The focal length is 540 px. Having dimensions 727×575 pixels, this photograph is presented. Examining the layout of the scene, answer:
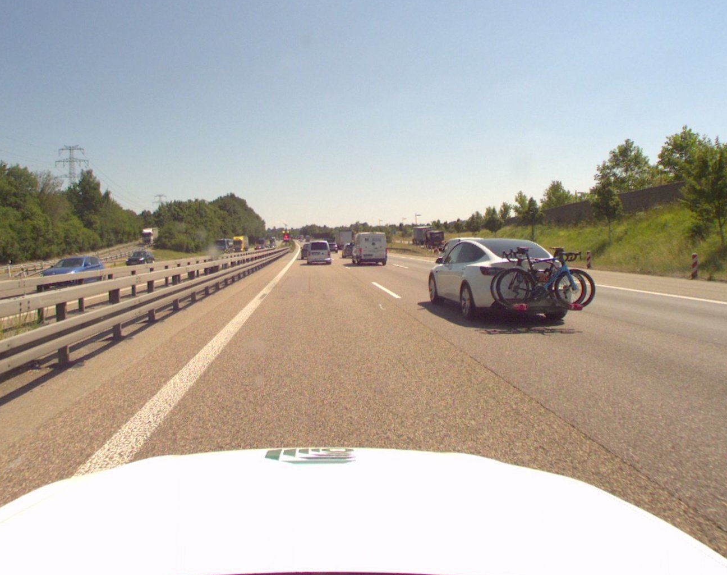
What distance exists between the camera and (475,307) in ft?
34.6

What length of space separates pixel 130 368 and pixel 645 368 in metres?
6.26

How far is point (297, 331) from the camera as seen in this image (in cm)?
973

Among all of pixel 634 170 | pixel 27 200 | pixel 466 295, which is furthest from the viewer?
pixel 27 200

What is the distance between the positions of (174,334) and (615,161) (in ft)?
221

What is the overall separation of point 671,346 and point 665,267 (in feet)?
67.0

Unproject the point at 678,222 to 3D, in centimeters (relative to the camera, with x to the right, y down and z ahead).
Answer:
(2035, -441, 3835)

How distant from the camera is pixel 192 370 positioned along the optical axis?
21.7 ft

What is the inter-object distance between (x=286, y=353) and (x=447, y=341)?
2541 mm

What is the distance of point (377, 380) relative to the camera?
20.5 ft

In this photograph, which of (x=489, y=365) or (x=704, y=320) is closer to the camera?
(x=489, y=365)

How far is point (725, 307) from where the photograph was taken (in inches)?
527

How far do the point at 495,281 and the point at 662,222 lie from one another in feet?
118

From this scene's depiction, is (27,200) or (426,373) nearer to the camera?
(426,373)

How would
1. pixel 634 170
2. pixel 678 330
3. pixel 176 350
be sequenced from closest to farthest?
pixel 176 350
pixel 678 330
pixel 634 170

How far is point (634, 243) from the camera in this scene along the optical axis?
40429mm

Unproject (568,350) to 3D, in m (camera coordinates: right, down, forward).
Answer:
(2.76, 0.84, 8.05)

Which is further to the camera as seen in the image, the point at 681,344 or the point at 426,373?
the point at 681,344

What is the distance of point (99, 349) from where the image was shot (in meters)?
8.01

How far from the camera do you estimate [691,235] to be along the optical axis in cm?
3351

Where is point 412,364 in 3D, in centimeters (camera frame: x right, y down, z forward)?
(55, 94, 710)

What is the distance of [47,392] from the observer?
5.57 meters

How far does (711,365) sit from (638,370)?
3.50 ft
